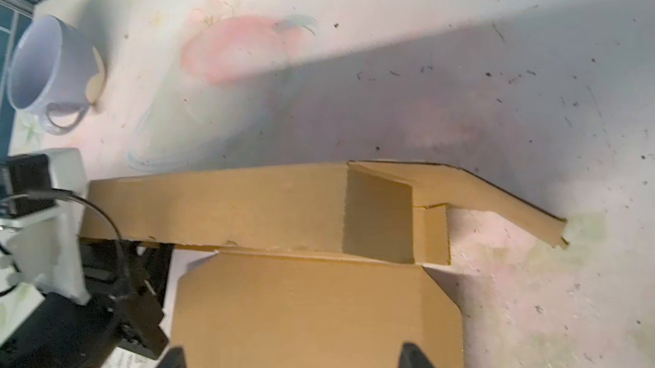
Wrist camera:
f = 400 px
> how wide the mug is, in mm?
128 millimeters
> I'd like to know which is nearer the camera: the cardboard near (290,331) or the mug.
The cardboard
